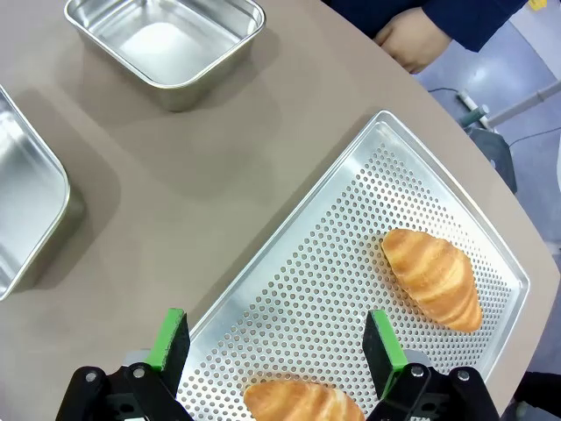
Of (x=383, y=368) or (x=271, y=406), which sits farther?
(x=271, y=406)

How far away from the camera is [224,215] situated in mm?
263

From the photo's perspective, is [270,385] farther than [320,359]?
No

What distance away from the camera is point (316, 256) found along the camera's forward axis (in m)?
0.273

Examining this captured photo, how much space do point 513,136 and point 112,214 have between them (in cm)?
211.4

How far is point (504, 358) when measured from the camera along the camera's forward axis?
307 millimetres

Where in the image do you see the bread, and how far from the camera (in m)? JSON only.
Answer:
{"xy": [431, 277], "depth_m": 0.250}

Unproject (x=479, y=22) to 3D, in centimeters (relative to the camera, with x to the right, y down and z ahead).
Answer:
(27.0, -26.3, 31.1)

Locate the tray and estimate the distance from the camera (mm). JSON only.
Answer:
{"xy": [351, 254], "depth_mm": 280}

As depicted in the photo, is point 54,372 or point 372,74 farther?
point 372,74

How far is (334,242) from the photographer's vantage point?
27.8 centimetres

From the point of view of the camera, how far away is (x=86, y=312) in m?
0.226

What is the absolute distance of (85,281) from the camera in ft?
0.756

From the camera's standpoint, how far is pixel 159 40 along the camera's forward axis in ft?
0.904

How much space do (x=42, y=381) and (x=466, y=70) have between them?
218.3 cm

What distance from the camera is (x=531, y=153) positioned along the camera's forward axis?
158.3 centimetres

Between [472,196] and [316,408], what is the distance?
0.282m

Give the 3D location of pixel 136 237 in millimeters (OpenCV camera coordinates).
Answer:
(-121, 17, 246)

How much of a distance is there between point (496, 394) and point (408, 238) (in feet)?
0.903
